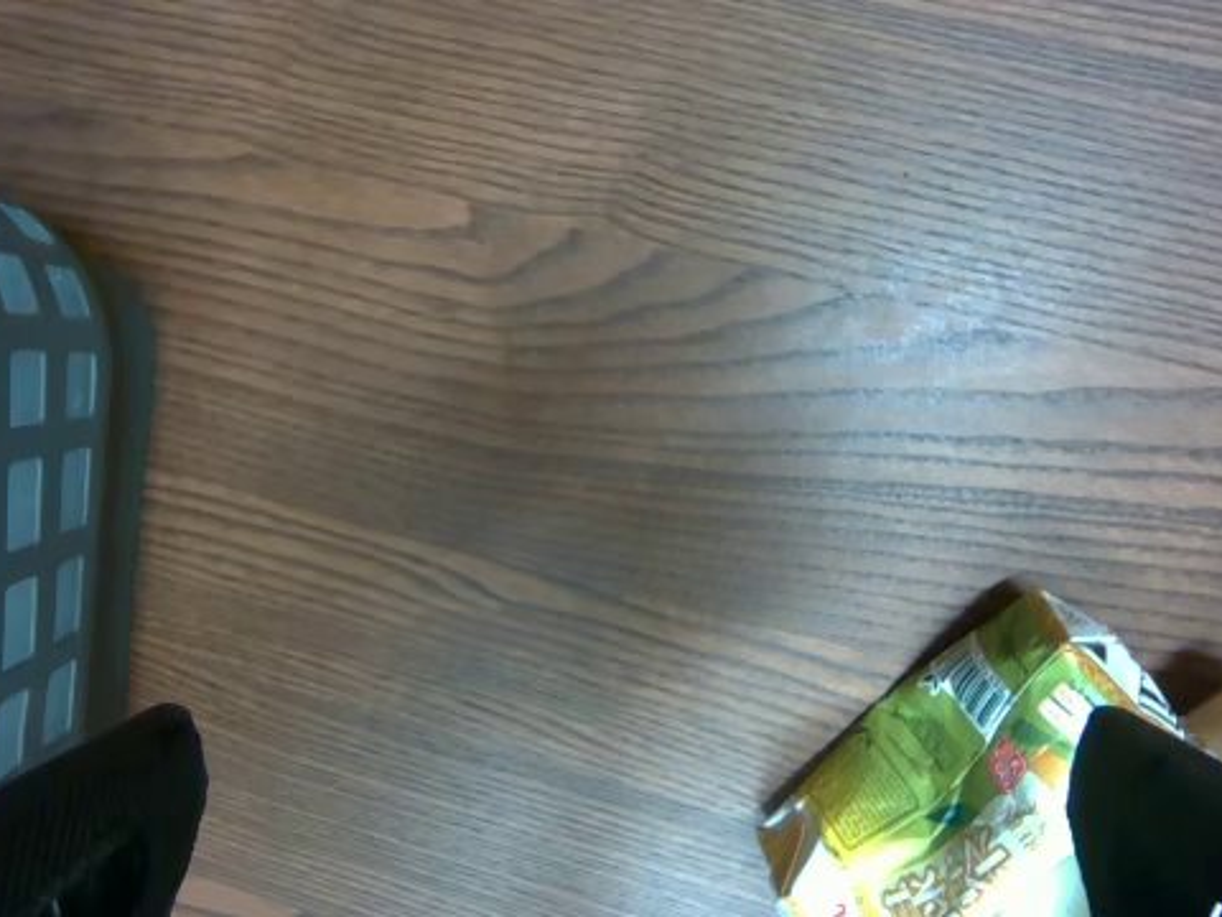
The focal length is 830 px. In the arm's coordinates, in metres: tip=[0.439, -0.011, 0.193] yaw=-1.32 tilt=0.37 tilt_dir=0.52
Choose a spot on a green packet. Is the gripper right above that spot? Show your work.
Green packet: pixel (920, 829)
Spot straight below the gripper: (677, 500)
Gap right in the picture ≈ 0.079 m
Gap up in the picture ≈ -0.097 m
Picture right, in the arm's axes = (cos(yaw), sin(yaw)) = (cos(-1.32), sin(-1.32)) = (0.248, -0.969)
Picture up, in the arm's axes = (-sin(yaw), cos(yaw)) = (0.969, 0.248)
Move = gap right × picture right + gap up × picture up = 0.079 × (0.248, -0.969) + (-0.097) × (0.969, 0.248) = (-0.074, -0.101) m
Target = tip + move = (0.439, -0.011) + (-0.074, -0.101) = (0.365, -0.112) m
Length of the move = √((-0.074)² + (-0.101)²) = 0.125 m
Lined up (within 0.02 m)? 0.125 ≥ 0.02, so no
